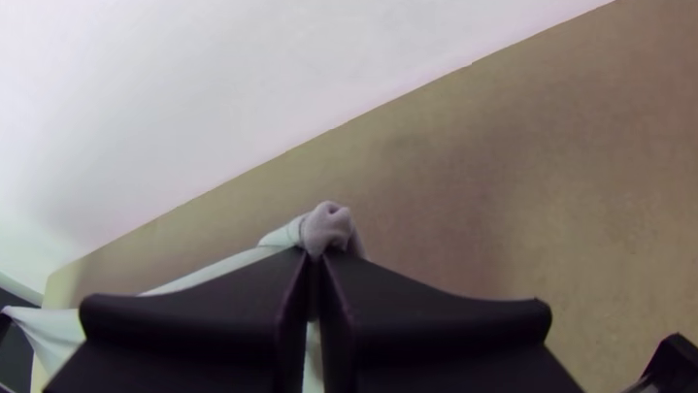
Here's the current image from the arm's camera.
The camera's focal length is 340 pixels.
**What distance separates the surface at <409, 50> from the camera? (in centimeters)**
Approximately 22 centimeters

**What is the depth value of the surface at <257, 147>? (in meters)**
Approximately 0.29 meters

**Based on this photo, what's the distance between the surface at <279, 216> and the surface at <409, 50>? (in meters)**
Approximately 0.15 meters

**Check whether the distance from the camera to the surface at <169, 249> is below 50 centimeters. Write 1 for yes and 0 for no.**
1

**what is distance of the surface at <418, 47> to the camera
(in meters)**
Approximately 0.22 meters

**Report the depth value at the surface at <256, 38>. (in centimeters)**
Approximately 21 centimeters

